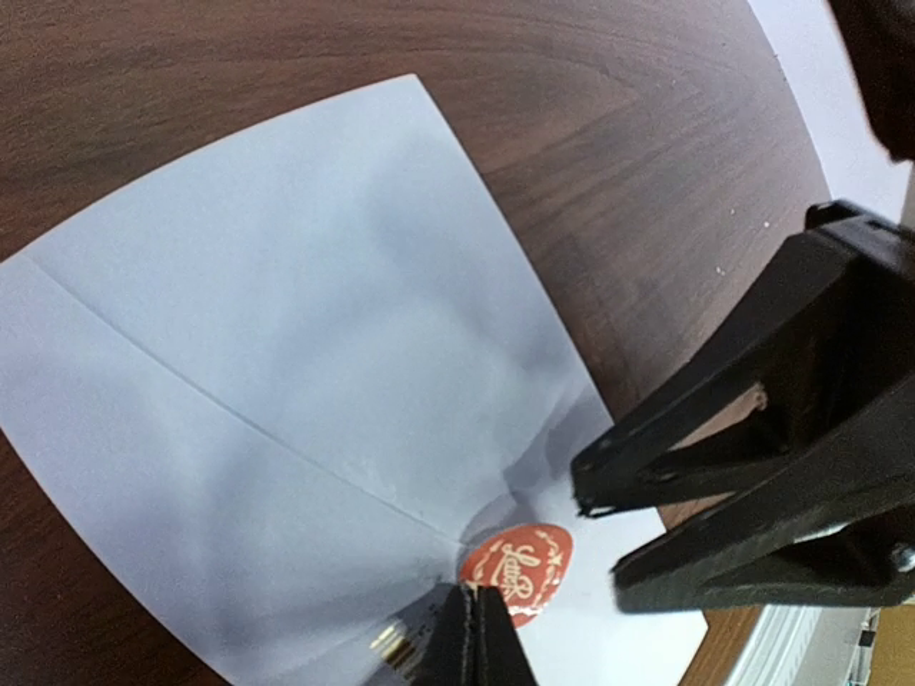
The jaws are nearer to one of the red round sticker and the envelope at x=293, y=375, namely the red round sticker.
